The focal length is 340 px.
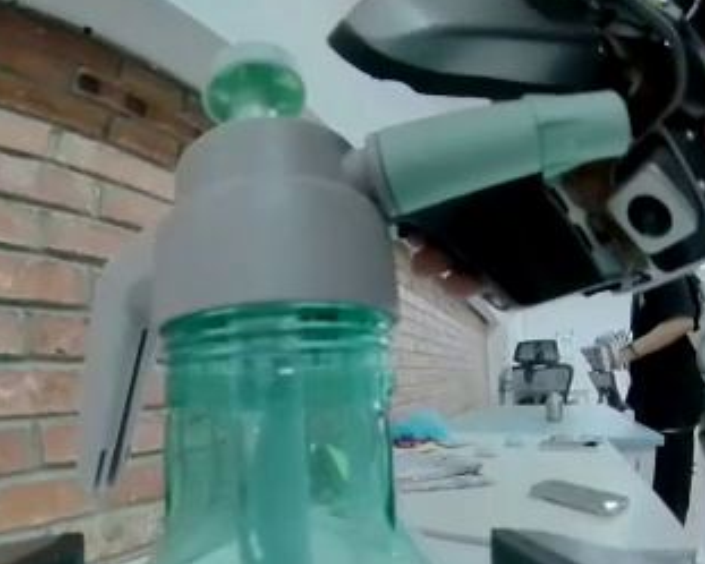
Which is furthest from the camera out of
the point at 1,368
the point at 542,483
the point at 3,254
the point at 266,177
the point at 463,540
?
the point at 542,483

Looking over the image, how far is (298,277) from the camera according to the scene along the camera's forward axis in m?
0.072

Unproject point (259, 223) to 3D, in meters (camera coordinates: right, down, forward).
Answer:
(-0.020, -0.013, 0.074)

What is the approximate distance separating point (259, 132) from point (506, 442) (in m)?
1.066

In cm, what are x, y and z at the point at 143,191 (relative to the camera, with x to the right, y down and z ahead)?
(-27.9, -13.8, 42.8)

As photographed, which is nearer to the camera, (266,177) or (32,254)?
(266,177)

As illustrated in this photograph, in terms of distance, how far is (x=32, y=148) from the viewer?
0.988ft

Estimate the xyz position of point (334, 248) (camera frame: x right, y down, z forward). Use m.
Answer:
(-0.004, -0.008, 0.077)

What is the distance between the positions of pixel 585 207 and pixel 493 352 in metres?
3.096

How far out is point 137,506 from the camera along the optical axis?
294mm

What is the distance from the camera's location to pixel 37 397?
244 mm

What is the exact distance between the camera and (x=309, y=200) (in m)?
0.077

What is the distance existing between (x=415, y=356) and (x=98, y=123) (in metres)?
1.139

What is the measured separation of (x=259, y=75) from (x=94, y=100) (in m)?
0.452

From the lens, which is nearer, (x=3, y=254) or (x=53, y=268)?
(x=3, y=254)

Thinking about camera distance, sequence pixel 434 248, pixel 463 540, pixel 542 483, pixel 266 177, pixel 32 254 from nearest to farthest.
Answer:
pixel 266 177 < pixel 434 248 < pixel 32 254 < pixel 463 540 < pixel 542 483

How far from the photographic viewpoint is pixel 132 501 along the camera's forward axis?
0.291 meters

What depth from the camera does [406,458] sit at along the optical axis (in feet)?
2.344

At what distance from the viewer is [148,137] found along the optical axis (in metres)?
0.452

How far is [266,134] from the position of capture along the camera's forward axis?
0.083m

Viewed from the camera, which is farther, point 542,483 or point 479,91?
point 542,483

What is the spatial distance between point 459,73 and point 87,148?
0.467 m

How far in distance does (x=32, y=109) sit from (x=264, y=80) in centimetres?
42.3
